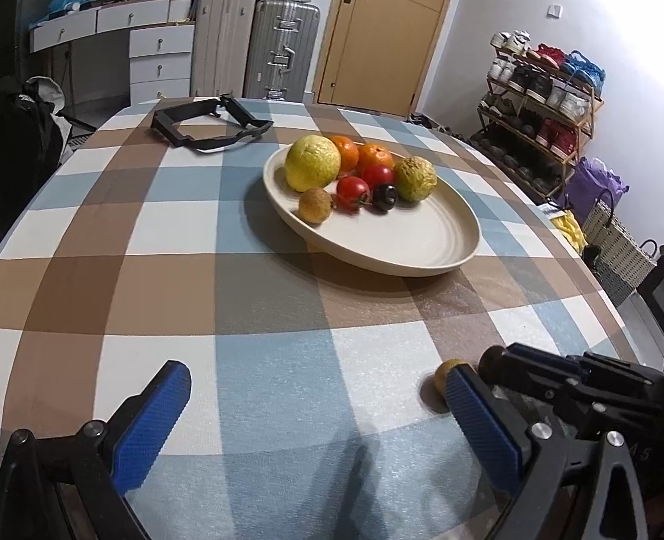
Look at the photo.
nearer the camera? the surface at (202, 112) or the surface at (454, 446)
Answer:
the surface at (454, 446)
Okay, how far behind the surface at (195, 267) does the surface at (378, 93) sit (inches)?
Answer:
about 78.2 in
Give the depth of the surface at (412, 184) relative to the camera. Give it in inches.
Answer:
about 10.6 in
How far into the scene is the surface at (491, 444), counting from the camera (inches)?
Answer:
about 2.8 in
